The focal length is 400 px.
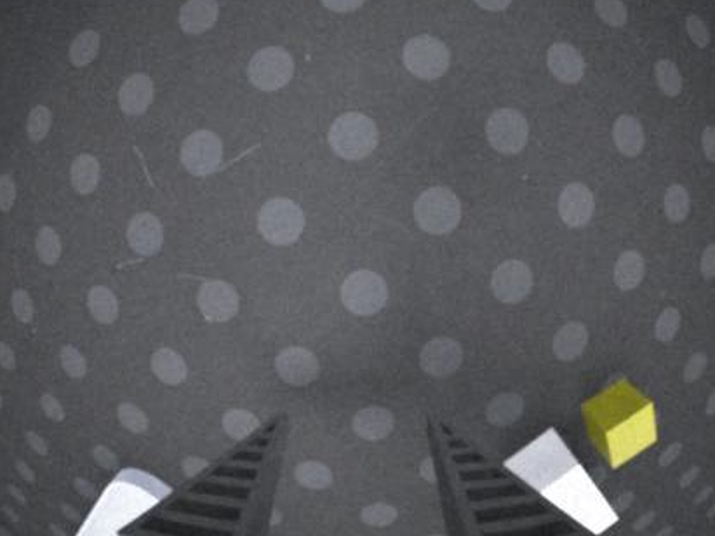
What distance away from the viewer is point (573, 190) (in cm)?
14.7

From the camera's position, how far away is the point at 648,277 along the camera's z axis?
154 millimetres

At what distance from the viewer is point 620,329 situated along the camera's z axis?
0.521 ft

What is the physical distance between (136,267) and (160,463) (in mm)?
105

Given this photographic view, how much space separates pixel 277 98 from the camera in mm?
141

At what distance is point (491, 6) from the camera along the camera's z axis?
132 mm

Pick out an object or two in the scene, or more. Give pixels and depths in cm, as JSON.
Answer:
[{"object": "block", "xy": [620, 422], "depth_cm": 14.2}]

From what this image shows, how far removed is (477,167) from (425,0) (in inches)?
2.76

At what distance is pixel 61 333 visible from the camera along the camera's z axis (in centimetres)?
16.3

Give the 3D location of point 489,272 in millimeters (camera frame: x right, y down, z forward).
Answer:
(52, 2, 154)

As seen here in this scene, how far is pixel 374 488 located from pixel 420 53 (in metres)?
0.193

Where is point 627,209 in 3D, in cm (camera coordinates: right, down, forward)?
(11.7, -2.5, 14.8)

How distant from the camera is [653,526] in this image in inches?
7.47

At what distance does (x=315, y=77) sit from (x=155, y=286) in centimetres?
10.7

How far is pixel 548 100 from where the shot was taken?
13.9 cm
